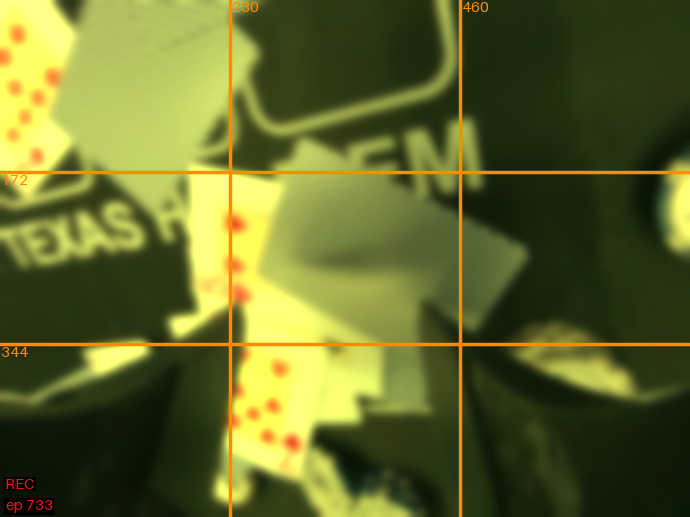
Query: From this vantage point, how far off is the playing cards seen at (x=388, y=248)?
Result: ~15.5 cm
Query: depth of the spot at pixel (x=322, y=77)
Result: ~13.7 cm
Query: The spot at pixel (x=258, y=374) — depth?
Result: ~20.1 cm
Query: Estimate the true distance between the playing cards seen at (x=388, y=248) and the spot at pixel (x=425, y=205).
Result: ~2.1 cm
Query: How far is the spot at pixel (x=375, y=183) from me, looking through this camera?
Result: ~14.6 cm
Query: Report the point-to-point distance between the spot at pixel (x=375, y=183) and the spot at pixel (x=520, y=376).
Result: ~8.3 cm
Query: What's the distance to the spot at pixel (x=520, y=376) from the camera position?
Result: ~8.5 cm
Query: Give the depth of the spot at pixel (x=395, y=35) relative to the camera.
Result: ~12.5 cm
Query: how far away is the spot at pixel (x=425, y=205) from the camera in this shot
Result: ~14.4 cm
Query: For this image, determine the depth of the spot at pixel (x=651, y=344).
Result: ~14.0 cm
